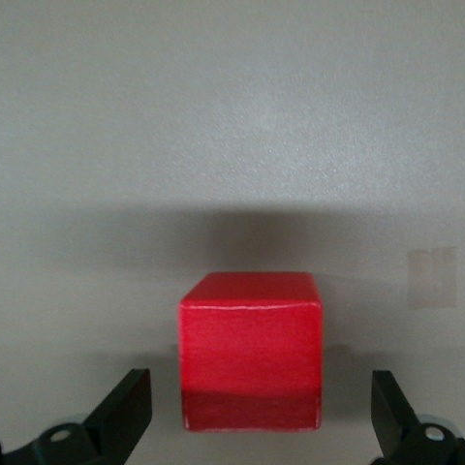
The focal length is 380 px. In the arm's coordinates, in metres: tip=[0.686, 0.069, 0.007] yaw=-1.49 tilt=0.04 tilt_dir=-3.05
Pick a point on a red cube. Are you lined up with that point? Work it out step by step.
Red cube: at (251, 349)
Where the gripper would land: (262, 378)
Error right in the picture ≈ -0.001 m
Error up in the picture ≈ 0.026 m
Picture right, in the arm's axes = (cos(yaw), sin(yaw)) = (cos(-1.49), sin(-1.49)) = (0.081, -0.997)
Picture up, in the arm's axes = (-sin(yaw), cos(yaw)) = (0.997, 0.081)
Move = error right × picture right + error up × picture up = -0.001 × (0.081, -0.997) + 0.026 × (0.997, 0.081) = (0.026, 0.003) m
Target = tip + move = (0.686, 0.069) + (0.026, 0.003) = (0.712, 0.072) m
Length of the move = √(0.026² + 0.003²) = 0.026 m
Lined up (within 0.02 m)? 0.026 ≥ 0.02, so no
